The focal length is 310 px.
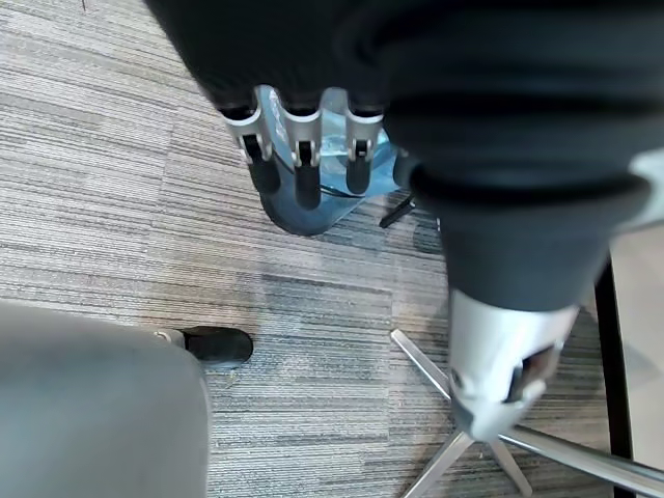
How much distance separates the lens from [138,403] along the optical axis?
11.5 centimetres

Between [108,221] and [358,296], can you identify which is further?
[358,296]

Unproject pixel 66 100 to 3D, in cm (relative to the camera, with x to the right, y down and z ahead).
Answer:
(-45.2, -26.0, 51.7)

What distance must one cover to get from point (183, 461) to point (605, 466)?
0.504 m

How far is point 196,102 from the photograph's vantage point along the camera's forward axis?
1.929ft

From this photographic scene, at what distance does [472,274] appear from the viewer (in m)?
0.061

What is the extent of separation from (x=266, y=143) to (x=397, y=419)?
0.611 m

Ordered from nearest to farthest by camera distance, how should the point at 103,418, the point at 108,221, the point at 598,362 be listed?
the point at 103,418 → the point at 108,221 → the point at 598,362

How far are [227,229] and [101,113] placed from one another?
279 millimetres

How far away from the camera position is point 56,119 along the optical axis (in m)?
0.506

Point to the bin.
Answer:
(312, 214)

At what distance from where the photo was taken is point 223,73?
67 millimetres

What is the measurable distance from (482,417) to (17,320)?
132mm

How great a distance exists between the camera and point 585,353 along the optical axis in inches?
31.59

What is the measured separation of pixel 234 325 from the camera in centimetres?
53.8

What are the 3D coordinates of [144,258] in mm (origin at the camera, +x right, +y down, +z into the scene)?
(-317, 1, 510)

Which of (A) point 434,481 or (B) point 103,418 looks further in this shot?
(A) point 434,481

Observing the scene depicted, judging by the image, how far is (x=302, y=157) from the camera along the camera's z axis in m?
0.146
